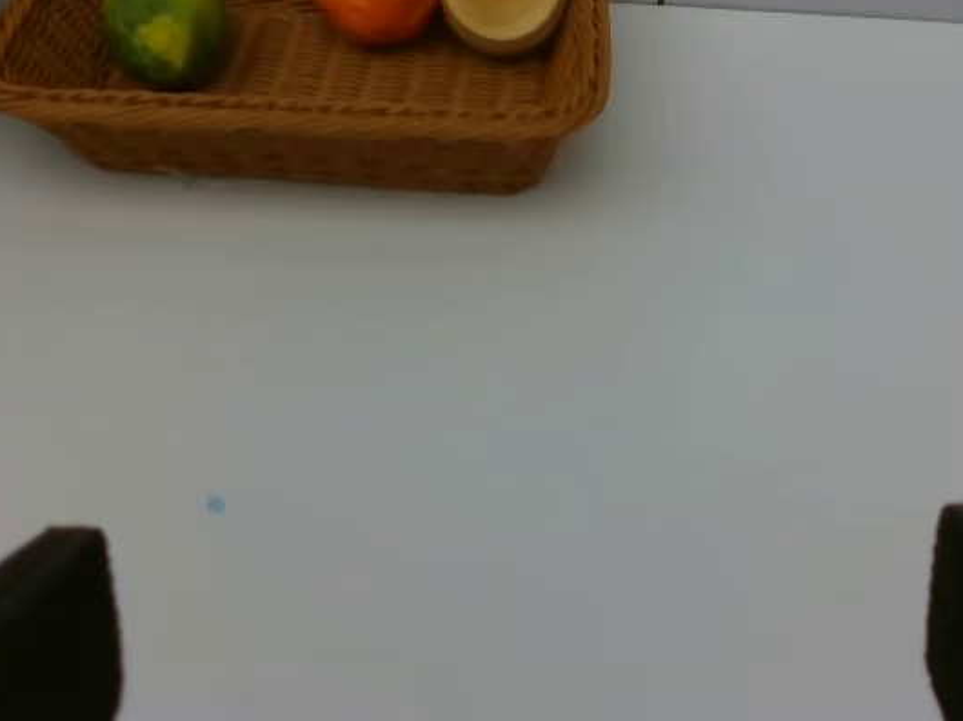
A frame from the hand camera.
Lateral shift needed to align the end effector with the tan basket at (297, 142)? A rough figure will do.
Approximately 9 centimetres left.
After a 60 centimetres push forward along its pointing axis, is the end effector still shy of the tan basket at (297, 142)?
nope
